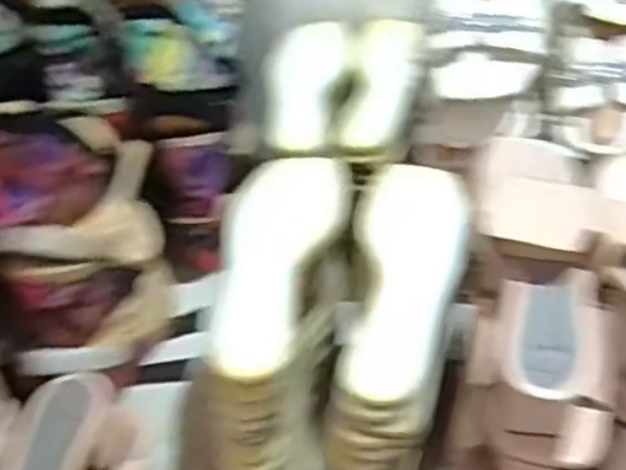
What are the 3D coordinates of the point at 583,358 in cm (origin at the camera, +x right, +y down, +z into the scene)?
(17.0, 7.8, 49.2)

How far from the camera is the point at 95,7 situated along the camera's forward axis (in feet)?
2.652

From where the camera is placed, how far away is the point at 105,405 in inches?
24.55

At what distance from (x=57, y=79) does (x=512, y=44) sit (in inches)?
17.05

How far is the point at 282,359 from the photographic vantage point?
22.73 inches

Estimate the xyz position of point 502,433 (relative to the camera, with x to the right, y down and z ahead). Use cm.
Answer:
(13.0, 13.6, 53.6)

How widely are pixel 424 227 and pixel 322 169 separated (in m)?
0.117

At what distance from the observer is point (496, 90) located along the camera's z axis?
716 millimetres

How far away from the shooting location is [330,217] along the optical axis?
0.667 metres

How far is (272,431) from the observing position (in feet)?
2.025

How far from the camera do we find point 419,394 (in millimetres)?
540

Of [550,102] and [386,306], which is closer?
[386,306]

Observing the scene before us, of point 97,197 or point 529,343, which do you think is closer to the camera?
point 529,343

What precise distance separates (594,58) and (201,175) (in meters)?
0.400

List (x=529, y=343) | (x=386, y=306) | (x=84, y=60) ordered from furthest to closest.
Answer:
(x=84, y=60)
(x=386, y=306)
(x=529, y=343)

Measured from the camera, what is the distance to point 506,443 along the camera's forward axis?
535 mm

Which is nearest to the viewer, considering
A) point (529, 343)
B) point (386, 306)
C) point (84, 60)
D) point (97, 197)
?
point (529, 343)

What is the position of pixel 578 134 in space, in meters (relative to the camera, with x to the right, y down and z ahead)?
(0.239, -0.089, 0.715)

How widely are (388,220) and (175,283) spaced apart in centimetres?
33.4

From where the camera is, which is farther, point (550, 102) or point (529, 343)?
point (550, 102)

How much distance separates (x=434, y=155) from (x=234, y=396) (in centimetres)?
33.8

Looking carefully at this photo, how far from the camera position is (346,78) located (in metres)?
0.848

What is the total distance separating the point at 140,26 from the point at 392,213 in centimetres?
31.6
